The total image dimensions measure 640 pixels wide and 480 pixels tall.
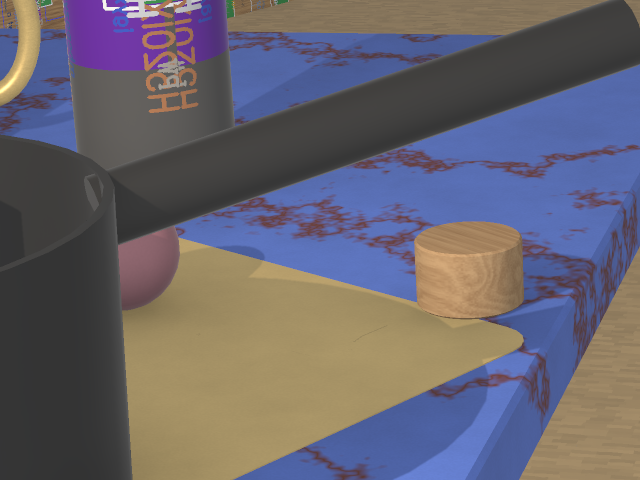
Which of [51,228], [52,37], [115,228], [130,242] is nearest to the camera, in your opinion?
[115,228]

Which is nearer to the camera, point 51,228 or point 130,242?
point 51,228

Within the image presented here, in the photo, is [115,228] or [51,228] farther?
[51,228]

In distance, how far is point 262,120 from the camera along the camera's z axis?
66.9 centimetres

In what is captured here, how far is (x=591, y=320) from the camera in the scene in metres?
0.847

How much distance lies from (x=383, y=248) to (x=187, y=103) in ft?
0.340

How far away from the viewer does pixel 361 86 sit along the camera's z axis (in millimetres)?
676

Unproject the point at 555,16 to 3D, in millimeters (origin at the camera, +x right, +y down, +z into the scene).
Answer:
(506, -480, 4912)

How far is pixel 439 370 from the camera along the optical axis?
29.65 inches

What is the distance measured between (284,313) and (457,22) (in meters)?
4.140

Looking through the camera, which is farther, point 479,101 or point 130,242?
point 130,242

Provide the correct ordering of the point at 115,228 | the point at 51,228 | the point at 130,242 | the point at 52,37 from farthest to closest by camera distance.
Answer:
the point at 52,37 > the point at 130,242 > the point at 51,228 > the point at 115,228

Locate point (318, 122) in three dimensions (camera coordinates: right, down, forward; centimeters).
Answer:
(0.0, -3.4, 66.7)

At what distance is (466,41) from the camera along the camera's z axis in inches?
46.74

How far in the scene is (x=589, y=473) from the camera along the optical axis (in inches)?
105.51

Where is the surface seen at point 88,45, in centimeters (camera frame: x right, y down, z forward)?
(-9.2, -7.8, 91.1)

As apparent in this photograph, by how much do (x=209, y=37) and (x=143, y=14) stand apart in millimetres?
31

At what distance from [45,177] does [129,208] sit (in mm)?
49

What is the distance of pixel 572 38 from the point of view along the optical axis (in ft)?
2.244

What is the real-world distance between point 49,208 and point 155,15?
22.1 centimetres

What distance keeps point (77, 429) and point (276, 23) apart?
174.08 inches

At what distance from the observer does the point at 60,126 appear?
42.29 inches

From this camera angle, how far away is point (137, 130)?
91.4 centimetres
